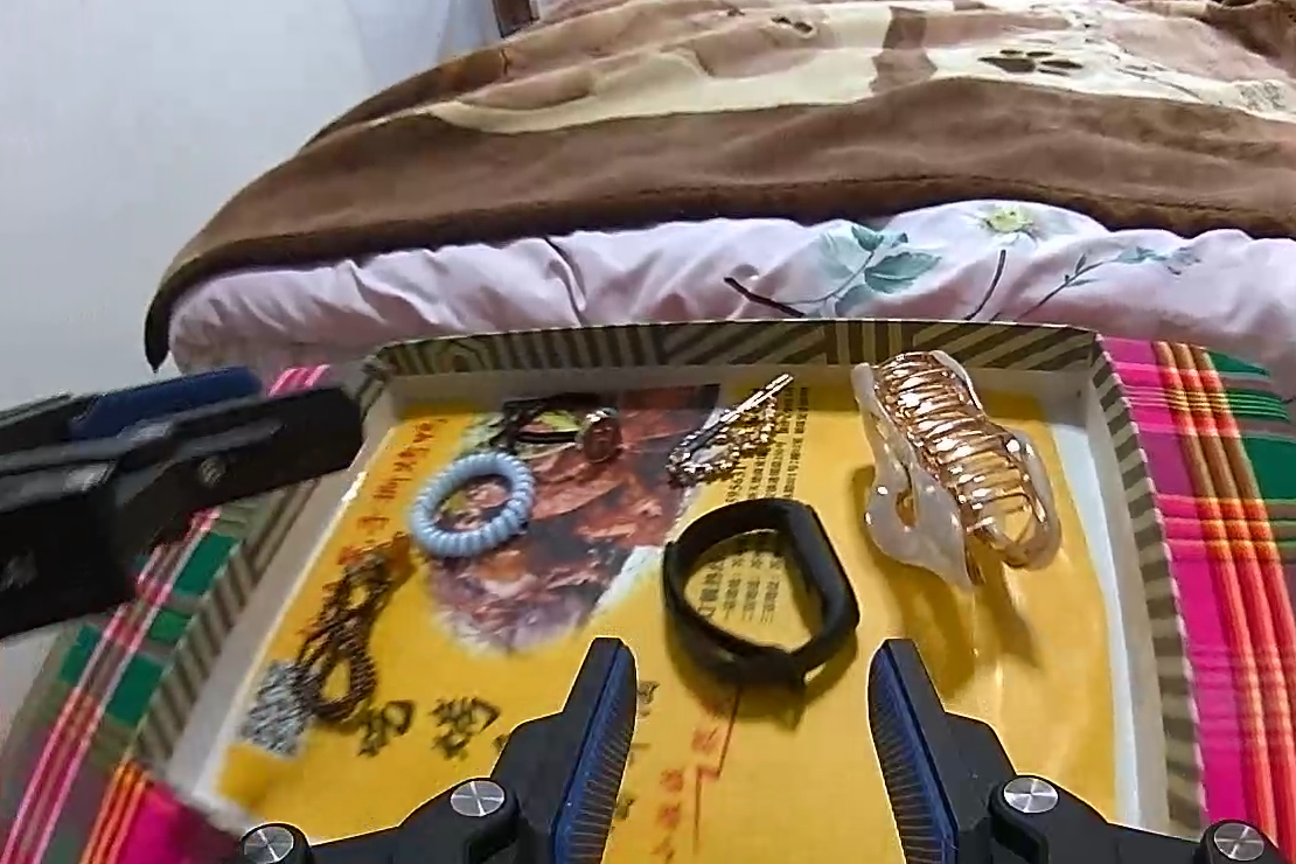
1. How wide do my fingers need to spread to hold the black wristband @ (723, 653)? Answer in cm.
~5.2 centimeters
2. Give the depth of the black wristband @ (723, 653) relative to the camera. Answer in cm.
~19.8 centimeters
